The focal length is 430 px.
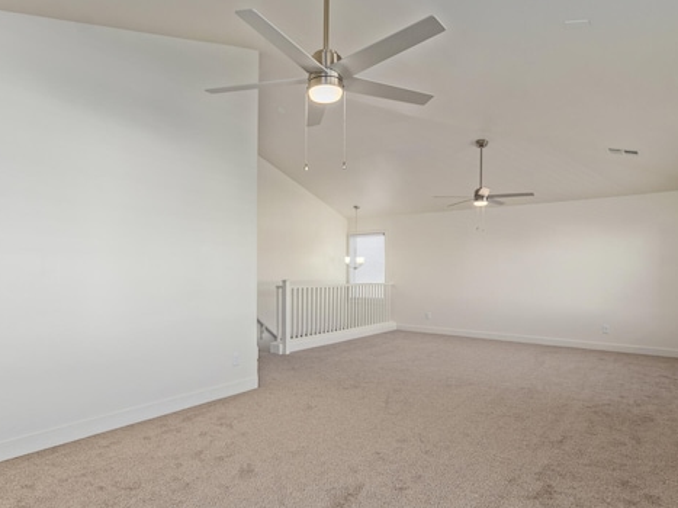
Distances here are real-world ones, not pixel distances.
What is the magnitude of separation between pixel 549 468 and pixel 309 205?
6.38 meters

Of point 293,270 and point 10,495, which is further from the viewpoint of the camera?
point 293,270

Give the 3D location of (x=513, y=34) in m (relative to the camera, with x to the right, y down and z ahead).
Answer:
(1.20, -1.52, 3.15)

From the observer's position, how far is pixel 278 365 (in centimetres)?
531

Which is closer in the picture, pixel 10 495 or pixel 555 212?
pixel 10 495

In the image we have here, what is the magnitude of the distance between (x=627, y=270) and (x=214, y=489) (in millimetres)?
6691

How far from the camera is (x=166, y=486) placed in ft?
7.37

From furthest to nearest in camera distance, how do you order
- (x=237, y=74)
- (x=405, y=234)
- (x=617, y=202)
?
(x=405, y=234) > (x=617, y=202) > (x=237, y=74)

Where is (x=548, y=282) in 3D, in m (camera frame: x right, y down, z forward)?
(3.39, 0.48, 7.27)

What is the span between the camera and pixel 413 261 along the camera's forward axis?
28.4 feet

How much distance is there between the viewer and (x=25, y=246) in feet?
8.74

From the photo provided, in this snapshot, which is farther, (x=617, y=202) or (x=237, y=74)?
(x=617, y=202)

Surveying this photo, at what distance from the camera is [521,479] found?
2.52m

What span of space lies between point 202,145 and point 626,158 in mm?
4896

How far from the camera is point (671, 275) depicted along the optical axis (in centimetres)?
636

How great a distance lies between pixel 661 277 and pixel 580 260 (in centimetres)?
101

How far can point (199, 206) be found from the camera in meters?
3.76

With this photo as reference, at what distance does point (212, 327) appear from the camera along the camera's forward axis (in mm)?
3826

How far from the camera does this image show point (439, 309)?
833cm

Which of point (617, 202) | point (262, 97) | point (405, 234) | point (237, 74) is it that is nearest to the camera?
point (237, 74)

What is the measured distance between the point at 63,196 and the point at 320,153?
4.13m

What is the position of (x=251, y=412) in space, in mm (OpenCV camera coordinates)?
(-743, 1348, 3499)

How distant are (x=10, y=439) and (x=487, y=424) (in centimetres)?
341
